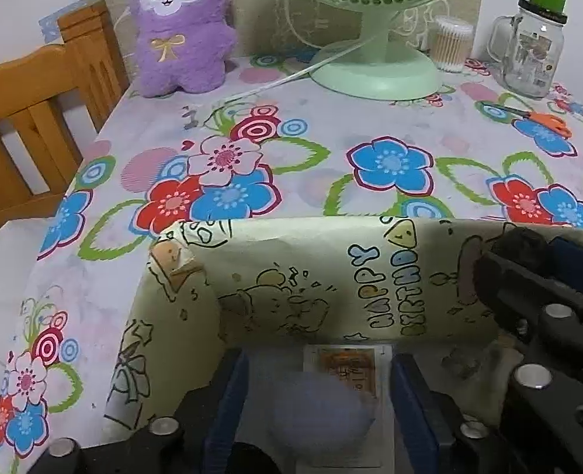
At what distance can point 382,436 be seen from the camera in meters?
0.135

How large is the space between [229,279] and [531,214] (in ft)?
0.835

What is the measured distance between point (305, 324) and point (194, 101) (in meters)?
0.338

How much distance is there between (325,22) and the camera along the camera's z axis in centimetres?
46.3

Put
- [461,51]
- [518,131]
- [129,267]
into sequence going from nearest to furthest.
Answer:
1. [129,267]
2. [518,131]
3. [461,51]

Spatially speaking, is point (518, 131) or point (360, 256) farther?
point (518, 131)

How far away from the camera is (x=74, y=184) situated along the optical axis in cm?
31.8

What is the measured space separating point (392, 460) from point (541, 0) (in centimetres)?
52.4

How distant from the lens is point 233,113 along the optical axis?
0.373m

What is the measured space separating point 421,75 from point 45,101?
1.834 feet

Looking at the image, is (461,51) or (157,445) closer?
(157,445)

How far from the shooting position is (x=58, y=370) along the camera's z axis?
0.625 ft

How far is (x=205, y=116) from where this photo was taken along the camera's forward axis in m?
0.374

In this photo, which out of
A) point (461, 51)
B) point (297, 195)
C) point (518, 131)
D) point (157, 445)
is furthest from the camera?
point (461, 51)

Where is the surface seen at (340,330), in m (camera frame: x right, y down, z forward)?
(0.023, 0.044, 0.164)

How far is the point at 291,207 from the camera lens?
0.890ft

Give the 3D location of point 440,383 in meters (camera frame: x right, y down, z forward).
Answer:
(0.074, 0.073, 0.158)

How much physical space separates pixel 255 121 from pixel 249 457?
31.4 centimetres

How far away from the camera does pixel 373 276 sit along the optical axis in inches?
5.37

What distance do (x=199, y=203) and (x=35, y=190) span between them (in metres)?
0.568

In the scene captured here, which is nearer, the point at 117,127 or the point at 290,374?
the point at 290,374

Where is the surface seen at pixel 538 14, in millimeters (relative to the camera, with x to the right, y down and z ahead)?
(308, -298, 315)

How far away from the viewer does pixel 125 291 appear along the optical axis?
0.755 ft
